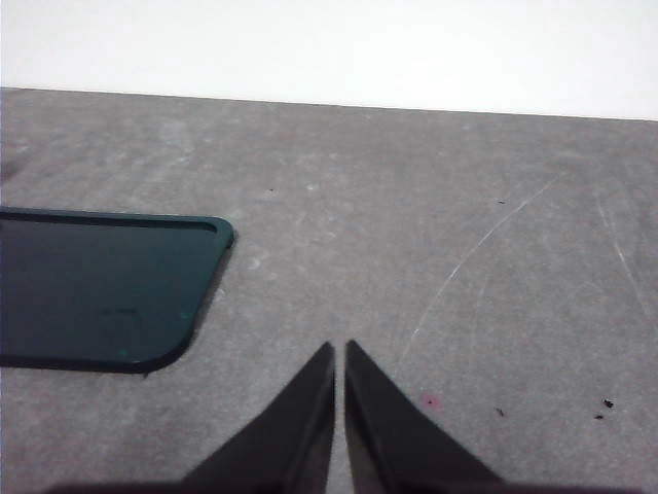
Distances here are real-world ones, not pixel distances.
How far apart, point to point, are point (548, 419) and point (381, 363)? Use a full sentence.
From point (548, 419) to point (381, 363) it is 3.6 inches.
Any idea how far point (468, 33) is from point (324, 439)? Use a full sentence.
In the real scene, point (468, 33) and point (324, 439) are separated by 25.0 inches, point to point.
How much distance lies between point (405, 214) and point (131, 422), point to point? Use a full sentence.
The Euclidean distance from point (405, 214) to point (131, 422) measures 10.9 inches.
Is the camera more than 5.3 inches away from point (381, 363)? Write 1 for yes and 0 for no.
1
Tell me how far into the scene point (405, 214) sits, measured from the camera. Use a full sentence.
The range from the camera to point (405, 214) is 16.6 inches.
Checking: how far is point (131, 422) from my camera right now? Use a full sentence.
Relative to the camera, point (131, 422) sits at a depth of 9.2 inches.
Could you estimate how much farther point (548, 419) is from the camera than point (324, 439)? Use a full sentence.
Behind point (324, 439), at a greater camera distance, sits point (548, 419), by 5.7 inches.
